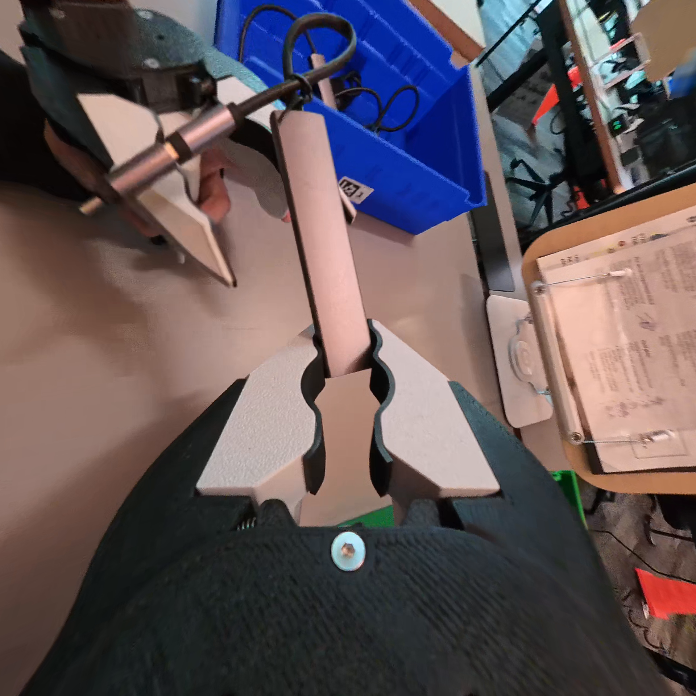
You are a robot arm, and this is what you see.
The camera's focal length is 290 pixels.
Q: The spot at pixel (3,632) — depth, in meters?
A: Maybe 0.161 m.
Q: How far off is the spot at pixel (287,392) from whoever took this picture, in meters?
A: Approximately 0.089 m.
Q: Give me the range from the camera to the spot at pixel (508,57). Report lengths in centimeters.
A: 292.9 cm from the camera.
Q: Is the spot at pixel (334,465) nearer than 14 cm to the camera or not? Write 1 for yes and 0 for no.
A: 0
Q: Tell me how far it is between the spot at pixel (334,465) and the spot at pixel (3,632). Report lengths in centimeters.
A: Approximately 22.2 cm.
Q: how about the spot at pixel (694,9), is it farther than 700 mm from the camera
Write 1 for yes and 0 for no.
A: 1
